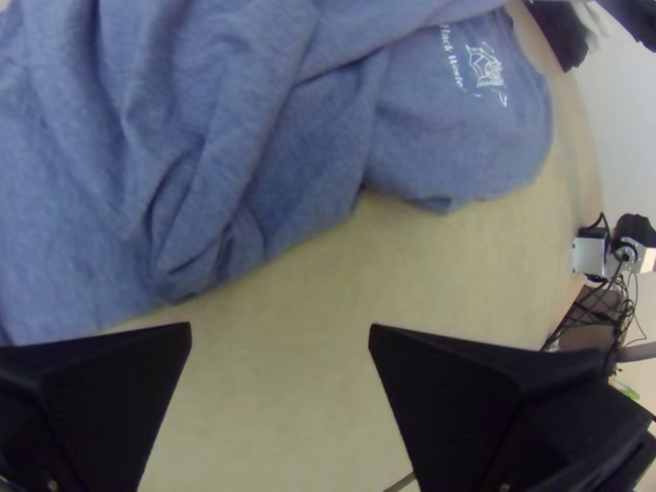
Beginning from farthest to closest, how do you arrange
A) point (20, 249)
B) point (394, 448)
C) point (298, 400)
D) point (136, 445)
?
point (394, 448), point (298, 400), point (20, 249), point (136, 445)

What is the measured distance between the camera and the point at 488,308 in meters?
0.264

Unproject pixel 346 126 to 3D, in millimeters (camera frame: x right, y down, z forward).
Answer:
(13, -70, 177)

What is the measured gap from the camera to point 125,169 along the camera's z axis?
0.128 meters

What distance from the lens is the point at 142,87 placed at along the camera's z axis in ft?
0.419

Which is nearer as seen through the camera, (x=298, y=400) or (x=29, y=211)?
(x=29, y=211)

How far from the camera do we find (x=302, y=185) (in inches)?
6.71

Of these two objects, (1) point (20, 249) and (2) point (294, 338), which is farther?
(2) point (294, 338)

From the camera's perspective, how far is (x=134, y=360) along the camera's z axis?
63 mm

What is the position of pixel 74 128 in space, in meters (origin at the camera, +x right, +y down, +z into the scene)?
(-0.125, -0.062, 0.113)

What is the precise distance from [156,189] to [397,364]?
0.133m

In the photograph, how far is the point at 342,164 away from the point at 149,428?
0.157 m

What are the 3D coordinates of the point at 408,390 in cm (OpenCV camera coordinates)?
(2.5, 4.2, 8.4)

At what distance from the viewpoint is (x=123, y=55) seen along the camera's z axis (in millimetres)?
120

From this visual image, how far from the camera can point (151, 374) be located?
71 millimetres

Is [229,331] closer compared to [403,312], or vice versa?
[229,331]

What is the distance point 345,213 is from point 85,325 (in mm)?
158

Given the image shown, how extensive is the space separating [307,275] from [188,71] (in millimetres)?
132

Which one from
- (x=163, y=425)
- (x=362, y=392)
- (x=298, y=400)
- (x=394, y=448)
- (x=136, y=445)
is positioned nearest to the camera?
(x=136, y=445)

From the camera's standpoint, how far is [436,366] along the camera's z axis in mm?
72

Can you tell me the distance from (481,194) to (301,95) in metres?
0.169

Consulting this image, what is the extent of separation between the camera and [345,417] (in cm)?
19.7
